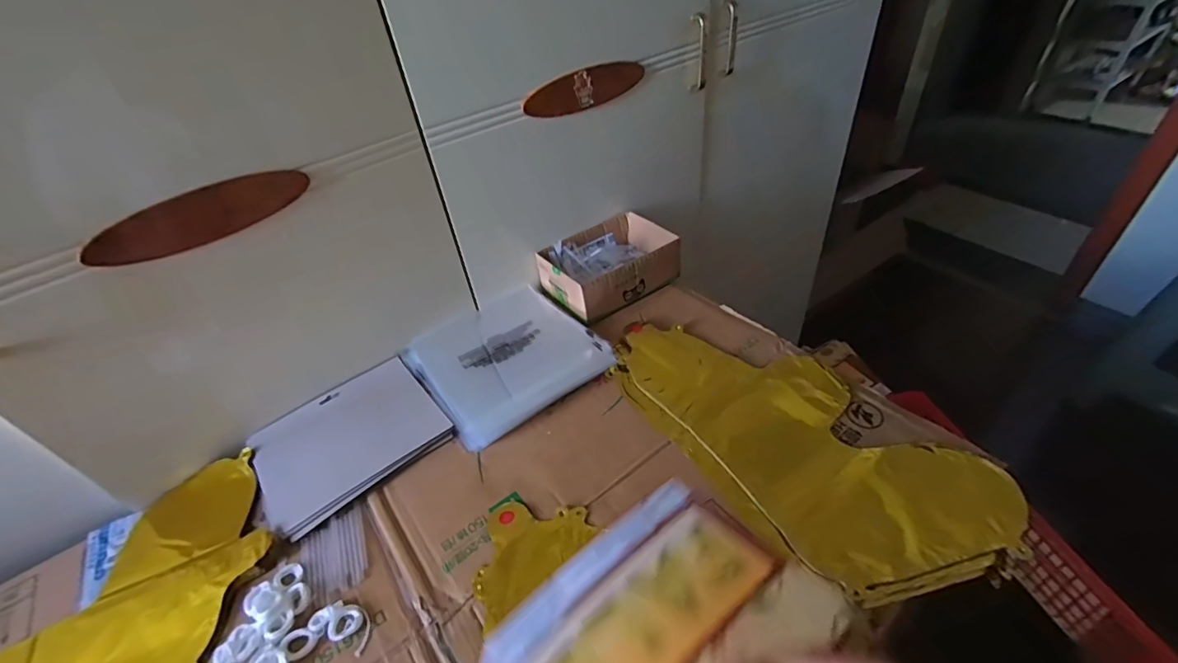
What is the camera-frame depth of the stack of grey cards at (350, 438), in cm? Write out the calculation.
Edge pixels: (262, 508), (428, 392)
Physical size parallel to the image plane ~ 23.8 cm
Size in the image = sqrt((428 - 262)**2 + (508 - 392)**2) = 203 px
Focal length ~ 500 px
Depth = focal length * physical size / size in the image = 500 * 23.8 / 203 = 58.6 cm
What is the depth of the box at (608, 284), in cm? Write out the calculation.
Edge pixels: (551, 297), (676, 235)
Physical size parallel to the image plane ~ 21.2 cm
Size in the image = sqrt((676 - 551)**2 + (297 - 235)**2) = 140 px
Depth = focal length * physical size / size in the image = 500 * 21.2 / 140 = 75.7 cm
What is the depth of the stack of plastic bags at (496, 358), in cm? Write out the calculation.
Edge pixels: (459, 438), (608, 343)
Physical size parallel to the image plane ~ 23.9 cm
Size in the image = sqrt((608 - 459)**2 + (438 - 343)**2) = 177 px
Depth = focal length * physical size / size in the image = 500 * 23.9 / 177 = 67.5 cm
